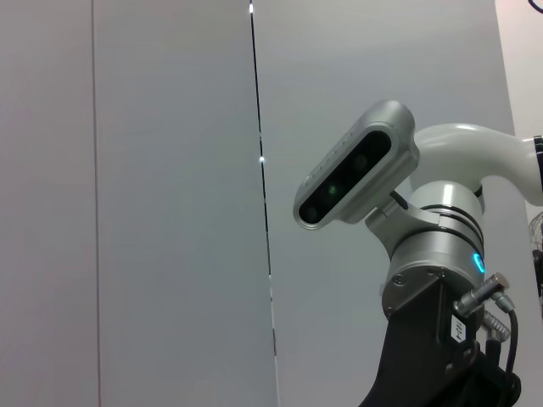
How far off is the spot at pixel column 18, row 164 from whoever took this picture, in meters? Digits only.
=> 0.472
Work out how far the spot at pixel column 55, row 165 is from the camera's viewpoint. Use meters. Digits only.
=> 0.507
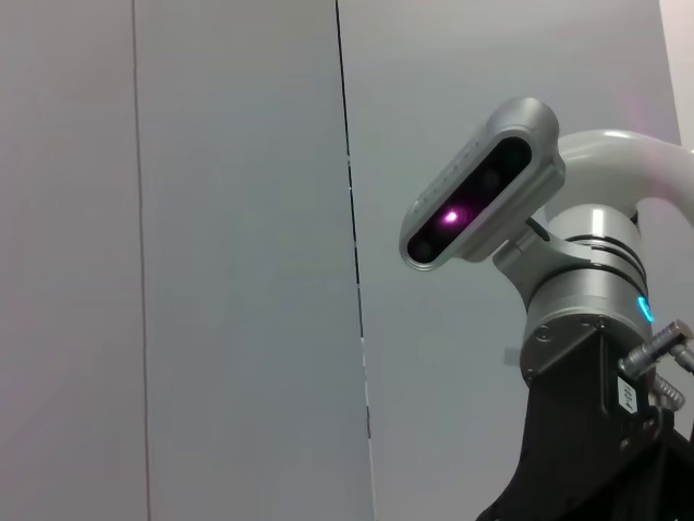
How far off is the spot at pixel column 257, row 159 from whoever took this picture, in meters? Digits only.
=> 0.700
Work out how far the spot at pixel column 39, row 396 is from the camera's viewpoint. Use meters. Digits only.
=> 0.453
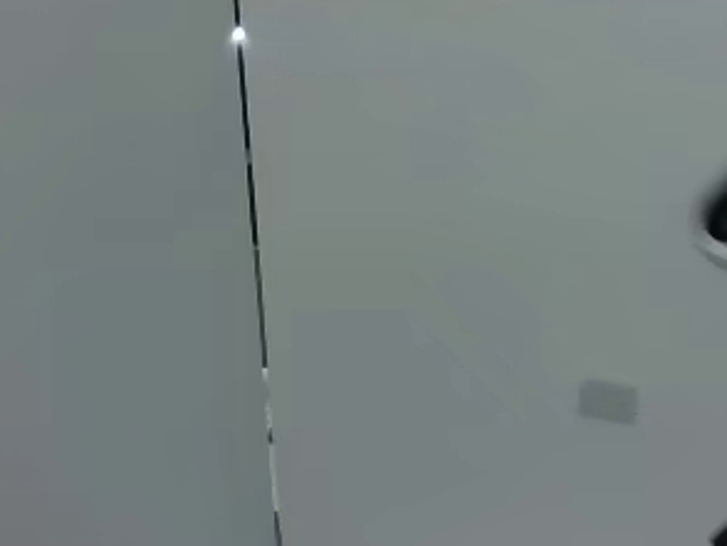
How far off is the spot at pixel column 290, row 317 from whoever took this picture, in meters? Digits only.
=> 0.872
Work out how far the spot at pixel column 703, row 431 is from the camera's viewpoint. Use meters. Digits only.
=> 0.817
